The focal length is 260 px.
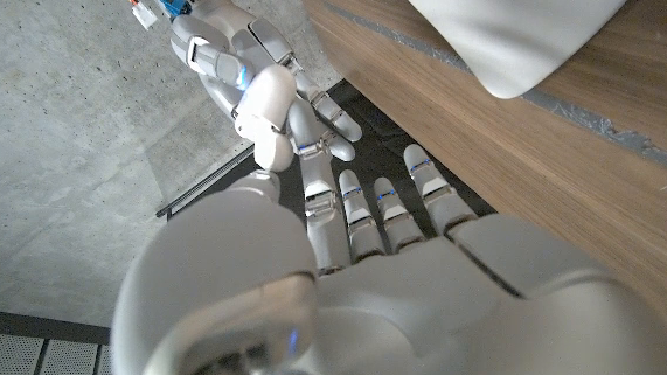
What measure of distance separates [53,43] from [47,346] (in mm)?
1075

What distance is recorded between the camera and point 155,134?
2.915ft

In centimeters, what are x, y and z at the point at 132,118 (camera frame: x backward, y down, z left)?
(-83.6, -19.6, 62.5)

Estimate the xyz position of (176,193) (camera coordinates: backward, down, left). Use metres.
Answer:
(-1.030, 0.023, 0.608)

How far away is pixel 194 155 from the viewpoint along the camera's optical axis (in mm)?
976

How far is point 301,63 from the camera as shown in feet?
3.14

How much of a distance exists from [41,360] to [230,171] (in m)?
1.00

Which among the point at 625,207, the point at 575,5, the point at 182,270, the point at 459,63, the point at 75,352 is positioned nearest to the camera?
the point at 182,270

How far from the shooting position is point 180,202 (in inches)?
40.98

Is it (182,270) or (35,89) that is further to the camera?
(35,89)

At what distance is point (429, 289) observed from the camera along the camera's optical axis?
0.06 m

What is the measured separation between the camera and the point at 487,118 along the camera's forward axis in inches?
13.68

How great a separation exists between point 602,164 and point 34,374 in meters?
1.69

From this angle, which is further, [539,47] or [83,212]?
[83,212]

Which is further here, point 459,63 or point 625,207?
point 459,63

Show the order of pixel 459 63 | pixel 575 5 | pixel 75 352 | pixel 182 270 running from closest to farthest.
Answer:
pixel 182 270 → pixel 575 5 → pixel 459 63 → pixel 75 352

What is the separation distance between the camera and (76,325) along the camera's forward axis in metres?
1.16

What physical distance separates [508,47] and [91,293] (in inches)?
61.94

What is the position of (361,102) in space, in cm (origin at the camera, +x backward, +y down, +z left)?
(-83.7, -24.9, -9.0)

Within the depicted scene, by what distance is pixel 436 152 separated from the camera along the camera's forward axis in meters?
0.57

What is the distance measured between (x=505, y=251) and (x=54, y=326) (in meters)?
1.66

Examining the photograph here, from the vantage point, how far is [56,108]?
752mm
